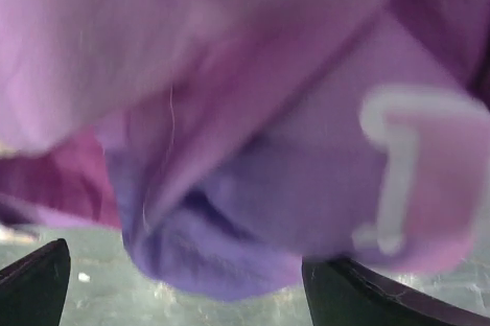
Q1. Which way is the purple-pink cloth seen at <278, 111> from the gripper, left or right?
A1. Right.

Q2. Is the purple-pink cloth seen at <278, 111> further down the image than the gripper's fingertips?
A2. No.

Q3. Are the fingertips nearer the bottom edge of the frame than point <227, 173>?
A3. Yes.

